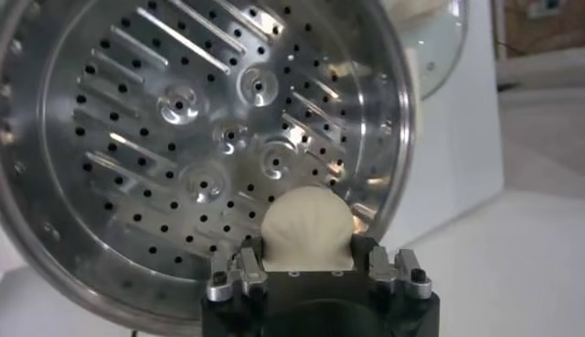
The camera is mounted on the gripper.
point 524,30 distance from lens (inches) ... 68.0
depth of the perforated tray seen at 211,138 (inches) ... 10.7
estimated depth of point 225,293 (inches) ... 5.7
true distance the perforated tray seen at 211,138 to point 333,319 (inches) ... 7.7
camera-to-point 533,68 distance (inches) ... 46.8
